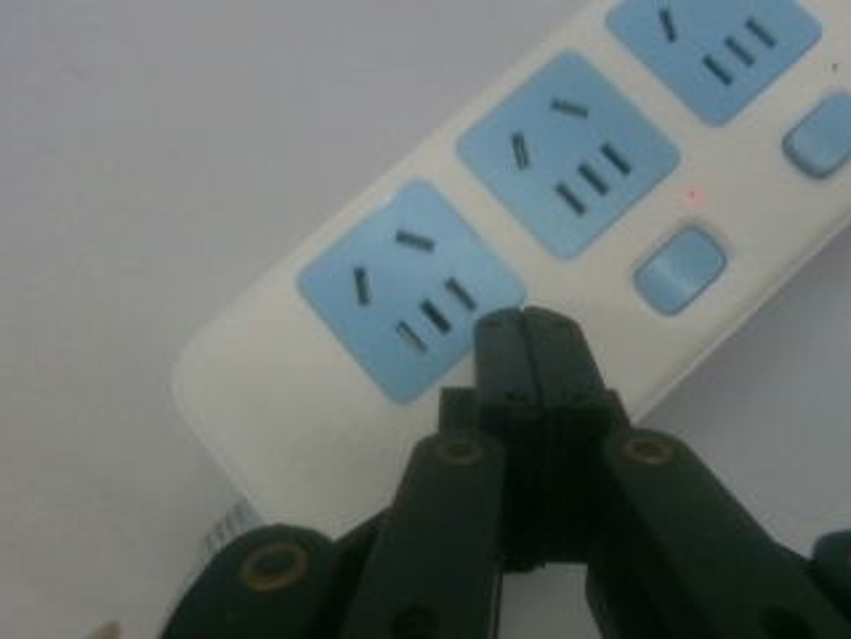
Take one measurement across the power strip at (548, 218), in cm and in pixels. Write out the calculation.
Physical size ≈ 6.9 cm
Opposite edges: (461, 113), (680, 378)
Size in pixels = sqrt((680 - 461)^2 + (378 - 113)^2) = 344 px
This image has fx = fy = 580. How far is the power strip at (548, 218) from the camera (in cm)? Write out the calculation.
Depth = focal length * physical size / size in pixels = 580 * 6.9 / 344 = 11.6 cm
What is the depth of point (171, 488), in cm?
13.9
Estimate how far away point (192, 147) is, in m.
0.153
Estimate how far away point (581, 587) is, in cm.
13.3
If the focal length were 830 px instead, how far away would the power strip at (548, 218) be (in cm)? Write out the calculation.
Depth = focal length * physical size / size in pixels = 830 * 6.9 / 344 = 16.6 cm
